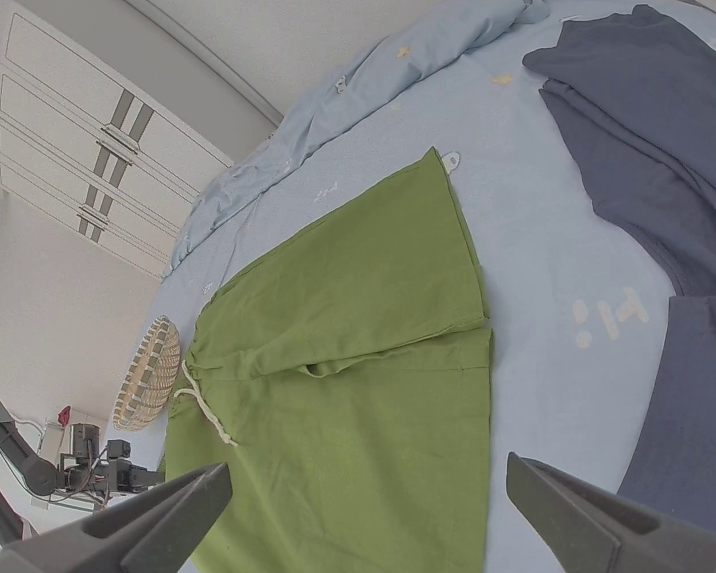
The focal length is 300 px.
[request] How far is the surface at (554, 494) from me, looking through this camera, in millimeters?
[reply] ~56 mm.
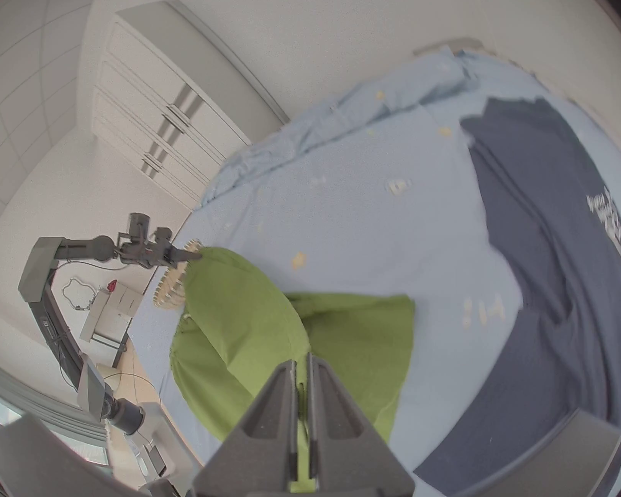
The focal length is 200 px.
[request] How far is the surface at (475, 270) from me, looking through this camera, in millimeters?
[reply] ~202 mm.
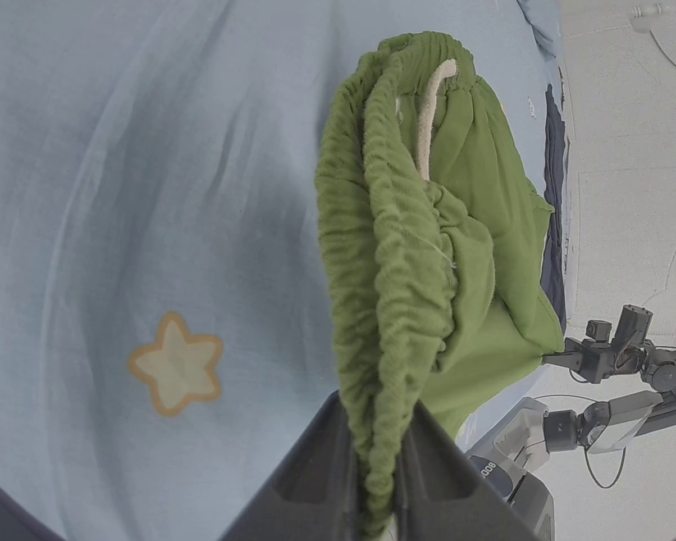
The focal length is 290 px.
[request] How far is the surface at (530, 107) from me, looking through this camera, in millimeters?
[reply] ~430 mm.
